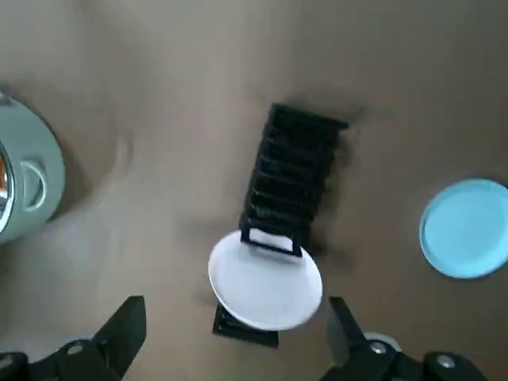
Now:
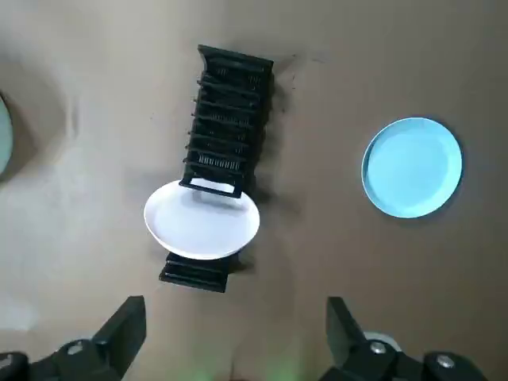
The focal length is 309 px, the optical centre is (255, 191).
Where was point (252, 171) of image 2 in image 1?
[310, 224]
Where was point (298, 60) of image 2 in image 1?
[365, 116]
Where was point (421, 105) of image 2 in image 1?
[485, 167]
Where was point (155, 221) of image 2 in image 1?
[218, 283]
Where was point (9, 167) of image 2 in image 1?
[60, 206]
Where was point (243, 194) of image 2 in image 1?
[302, 250]
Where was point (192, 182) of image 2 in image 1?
[251, 236]
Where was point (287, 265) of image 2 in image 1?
hidden
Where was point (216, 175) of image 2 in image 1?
[274, 228]
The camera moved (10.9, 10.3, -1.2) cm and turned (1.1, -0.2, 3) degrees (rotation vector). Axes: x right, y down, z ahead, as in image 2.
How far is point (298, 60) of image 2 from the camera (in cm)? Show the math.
Match in image 1: (365, 116)
Lens distortion: small
Corrected for the turn = (365, 116) rotated by (-1.1, 0.2, -3) degrees = (362, 117)
Shift in x = 362 - 298 = 64 px
Pixels from centre = 362 - 255 = 107 px
Depth = (focal length * move right - pixels from centre * move ahead) / shift = (309 * 10.9 - 107 * (-1.2)) / 64 = (3368.1 - (-128.4)) / 64 = 3496.5 / 64 = 54.6 cm
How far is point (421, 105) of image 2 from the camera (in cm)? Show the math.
Match in image 1: (485, 167)
Lens distortion: small
Corrected for the turn = (485, 167) rotated by (-1.1, 0.2, -3) degrees = (485, 161)
Shift in x = 485 - 421 = 64 px
Pixels from centre = 485 - 255 = 230 px
Depth = (focal length * move right - pixels from centre * move ahead) / shift = (309 * 10.9 - 230 * (-1.2)) / 64 = (3368.1 - (-276)) / 64 = 3644.1 / 64 = 56.9 cm
